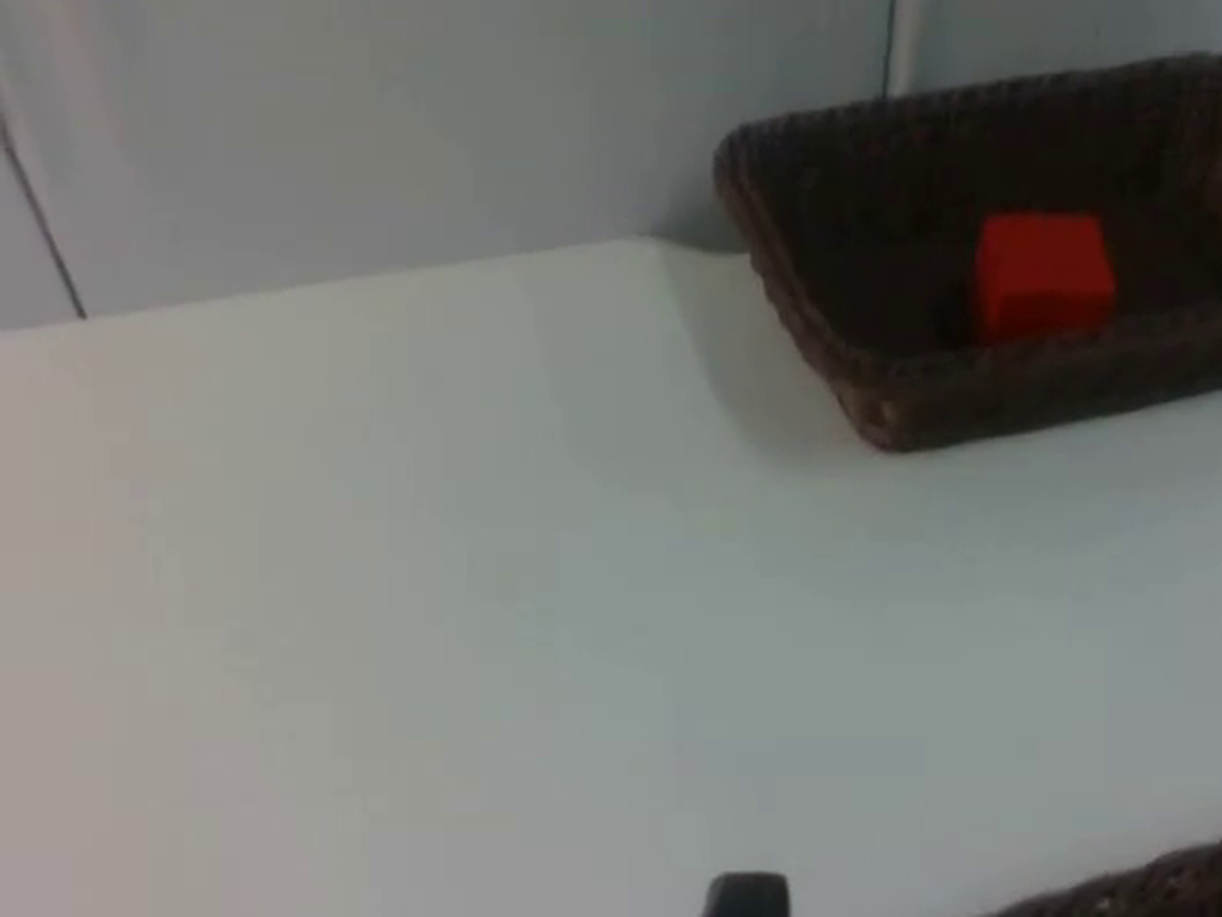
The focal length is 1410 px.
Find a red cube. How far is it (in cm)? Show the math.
Pixel: (1045, 276)
Edges: (975, 279), (1114, 279)
Span in pixels = 1114 - 975 = 139 px
Actual span ~ 5.8 cm
Depth = focal length * actual span / span in pixels = 1410 * 5.8 / 139 = 58.8 cm
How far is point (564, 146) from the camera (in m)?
0.67
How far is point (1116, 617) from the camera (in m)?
0.56
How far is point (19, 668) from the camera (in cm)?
54.0
